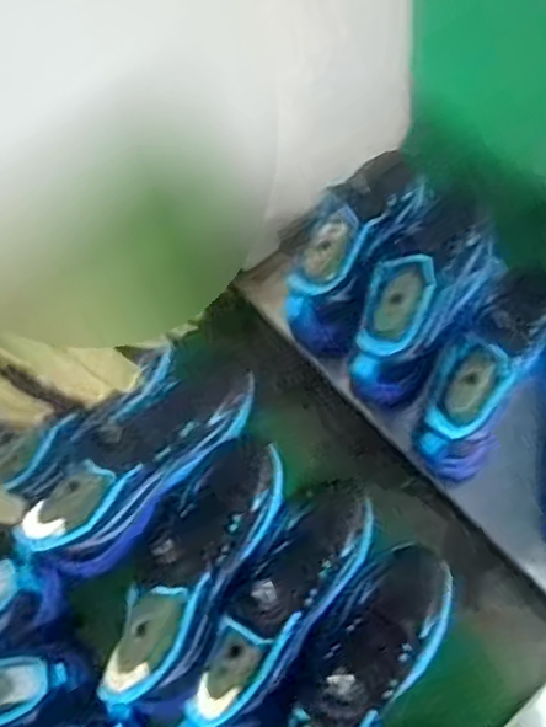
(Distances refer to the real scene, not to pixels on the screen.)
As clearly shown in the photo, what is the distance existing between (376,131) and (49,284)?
38.7 centimetres

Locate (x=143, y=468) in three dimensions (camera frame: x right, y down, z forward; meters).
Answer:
(-0.123, 0.102, 0.730)

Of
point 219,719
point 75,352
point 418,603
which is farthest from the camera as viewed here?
point 75,352

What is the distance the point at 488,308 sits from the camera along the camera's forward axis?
75.6cm

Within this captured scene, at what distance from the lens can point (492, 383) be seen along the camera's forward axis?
0.664 metres

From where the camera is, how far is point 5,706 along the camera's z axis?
2.149 feet

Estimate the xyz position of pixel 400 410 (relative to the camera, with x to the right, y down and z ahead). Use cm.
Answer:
(13.5, 4.9, 77.0)

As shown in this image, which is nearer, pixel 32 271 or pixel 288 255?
pixel 32 271

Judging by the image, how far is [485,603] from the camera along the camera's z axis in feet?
2.309

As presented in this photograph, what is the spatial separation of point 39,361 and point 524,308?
1.586 feet

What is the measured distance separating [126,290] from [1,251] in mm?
121

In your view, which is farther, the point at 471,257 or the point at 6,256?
the point at 471,257

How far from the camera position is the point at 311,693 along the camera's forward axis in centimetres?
61.8

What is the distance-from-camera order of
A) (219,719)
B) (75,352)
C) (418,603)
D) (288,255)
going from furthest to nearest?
(288,255) > (75,352) > (418,603) > (219,719)

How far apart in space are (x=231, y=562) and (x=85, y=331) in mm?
274

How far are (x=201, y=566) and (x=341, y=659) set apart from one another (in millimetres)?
151

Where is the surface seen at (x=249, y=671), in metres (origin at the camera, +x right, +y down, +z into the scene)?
(-0.019, 0.257, 0.614)

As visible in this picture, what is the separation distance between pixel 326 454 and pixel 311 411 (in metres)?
0.051

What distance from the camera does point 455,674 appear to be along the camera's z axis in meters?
0.701

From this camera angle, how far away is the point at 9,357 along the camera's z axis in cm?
71.5

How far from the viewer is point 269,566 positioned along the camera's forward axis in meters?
0.692

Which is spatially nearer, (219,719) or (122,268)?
(219,719)

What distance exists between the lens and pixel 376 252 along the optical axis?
789mm
